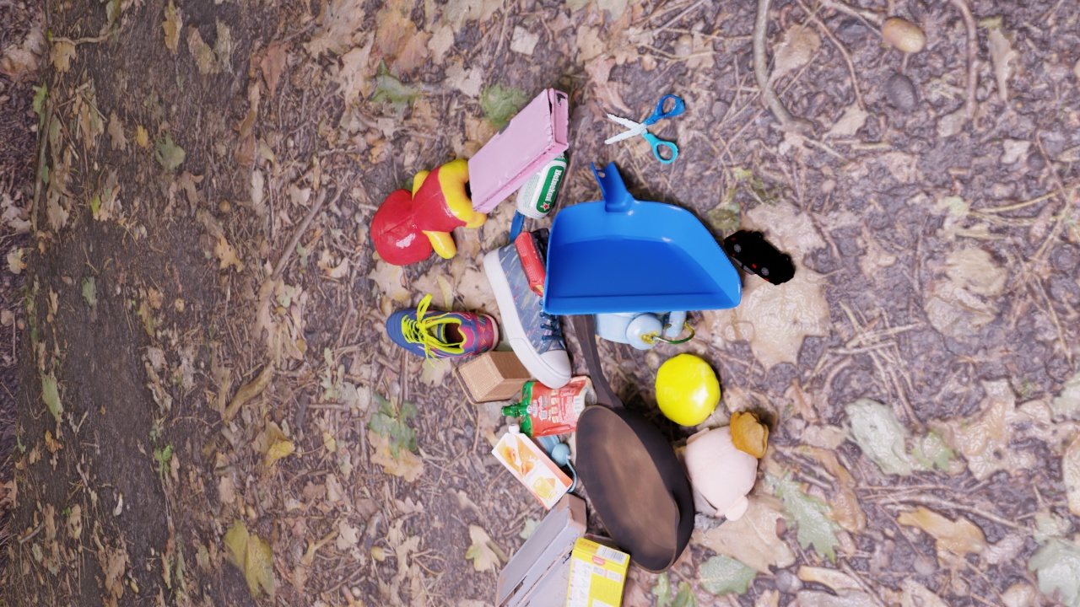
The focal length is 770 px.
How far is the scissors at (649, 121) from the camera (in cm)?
103.4
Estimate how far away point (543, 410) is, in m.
1.11
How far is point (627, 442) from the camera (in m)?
0.98
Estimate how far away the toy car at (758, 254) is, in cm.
93.5
